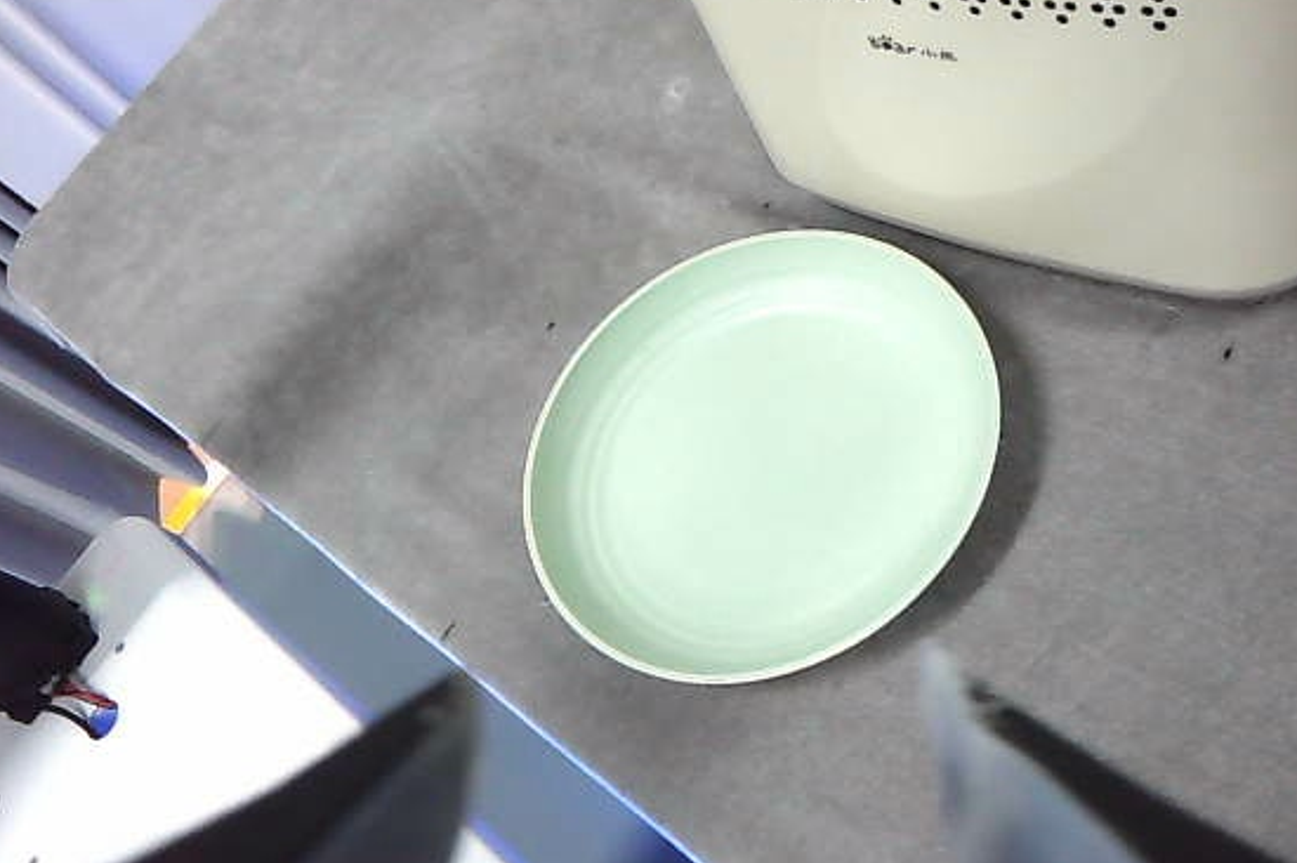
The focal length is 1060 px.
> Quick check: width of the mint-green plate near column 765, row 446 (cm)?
Roughly 19.6 centimeters.
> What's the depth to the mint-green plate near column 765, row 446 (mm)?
Roughly 436 millimeters.
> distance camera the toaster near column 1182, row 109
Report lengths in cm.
Roughly 30.5 centimeters.
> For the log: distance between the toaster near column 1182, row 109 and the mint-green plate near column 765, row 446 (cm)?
Roughly 19.5 centimeters.
